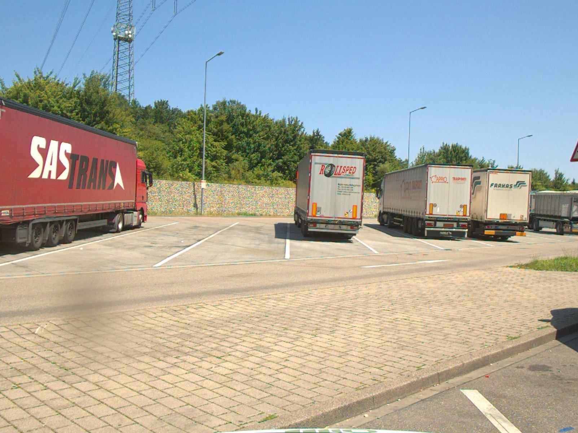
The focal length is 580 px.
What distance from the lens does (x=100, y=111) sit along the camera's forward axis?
4541cm

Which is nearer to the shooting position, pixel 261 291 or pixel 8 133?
pixel 261 291

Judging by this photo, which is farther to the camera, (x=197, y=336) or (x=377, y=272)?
(x=377, y=272)

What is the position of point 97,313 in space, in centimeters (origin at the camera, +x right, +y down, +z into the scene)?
(-269, 130, 826)

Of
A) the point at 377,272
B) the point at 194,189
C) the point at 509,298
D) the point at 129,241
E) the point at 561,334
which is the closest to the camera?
the point at 561,334

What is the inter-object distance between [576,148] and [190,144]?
38784mm

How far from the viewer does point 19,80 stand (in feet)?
144

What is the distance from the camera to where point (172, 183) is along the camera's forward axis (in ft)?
154

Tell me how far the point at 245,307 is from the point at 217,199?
42.1 metres

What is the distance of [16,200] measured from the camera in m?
16.1

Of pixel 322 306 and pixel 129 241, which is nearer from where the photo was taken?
pixel 322 306

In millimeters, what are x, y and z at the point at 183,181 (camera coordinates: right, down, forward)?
(-8610, -2723, 47802)

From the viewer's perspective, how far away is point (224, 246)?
2180cm

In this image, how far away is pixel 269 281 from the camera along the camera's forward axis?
40.4 feet

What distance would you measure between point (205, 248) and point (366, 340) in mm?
14704

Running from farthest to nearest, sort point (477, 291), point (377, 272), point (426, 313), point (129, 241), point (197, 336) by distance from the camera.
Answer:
1. point (129, 241)
2. point (377, 272)
3. point (477, 291)
4. point (426, 313)
5. point (197, 336)

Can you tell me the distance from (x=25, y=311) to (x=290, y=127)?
5527 cm

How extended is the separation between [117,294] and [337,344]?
5.14 m

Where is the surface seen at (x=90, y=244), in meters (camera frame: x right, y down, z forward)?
(-6.96, 0.94, 20.61)

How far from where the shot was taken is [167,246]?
2091 cm

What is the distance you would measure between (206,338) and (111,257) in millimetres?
11297

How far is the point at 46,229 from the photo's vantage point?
18325 millimetres

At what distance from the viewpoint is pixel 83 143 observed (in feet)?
69.2
